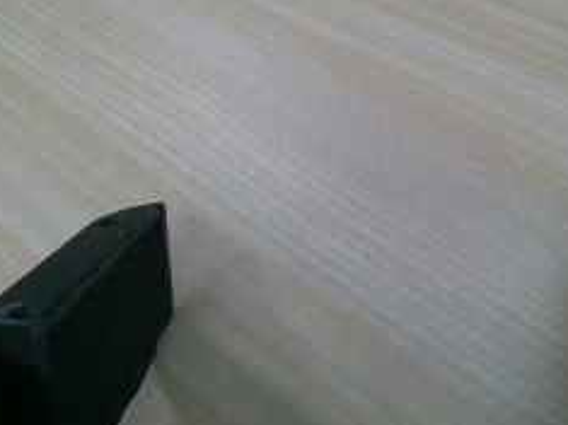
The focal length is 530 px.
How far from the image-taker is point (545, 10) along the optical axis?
13.1 centimetres

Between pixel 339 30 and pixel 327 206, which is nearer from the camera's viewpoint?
pixel 327 206

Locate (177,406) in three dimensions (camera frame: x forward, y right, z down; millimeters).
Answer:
(100, -19, 35)

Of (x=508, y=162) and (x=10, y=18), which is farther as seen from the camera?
(x=10, y=18)

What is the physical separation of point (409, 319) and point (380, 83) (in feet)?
0.191

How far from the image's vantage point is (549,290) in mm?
100

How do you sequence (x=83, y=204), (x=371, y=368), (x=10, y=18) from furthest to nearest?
(x=10, y=18), (x=83, y=204), (x=371, y=368)

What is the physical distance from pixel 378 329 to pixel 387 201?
2.8cm

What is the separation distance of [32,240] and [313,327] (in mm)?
62

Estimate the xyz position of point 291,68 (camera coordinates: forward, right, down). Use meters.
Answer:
(0.130, 0.002, -0.036)

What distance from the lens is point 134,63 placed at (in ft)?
0.443

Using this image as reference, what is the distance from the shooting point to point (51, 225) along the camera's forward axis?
118mm

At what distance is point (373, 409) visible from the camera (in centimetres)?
9.5

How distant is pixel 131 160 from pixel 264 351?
53mm

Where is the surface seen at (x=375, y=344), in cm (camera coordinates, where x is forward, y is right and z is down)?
(10.0, 1.8, 2.5)

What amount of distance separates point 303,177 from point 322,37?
0.042 metres

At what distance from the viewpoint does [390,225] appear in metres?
0.110

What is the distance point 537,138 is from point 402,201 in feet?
0.118

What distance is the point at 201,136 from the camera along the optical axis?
0.124 metres

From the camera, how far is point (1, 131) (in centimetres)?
13.0

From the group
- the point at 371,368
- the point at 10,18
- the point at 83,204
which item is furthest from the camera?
the point at 10,18

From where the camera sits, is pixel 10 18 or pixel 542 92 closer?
pixel 542 92

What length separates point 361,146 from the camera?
119 millimetres
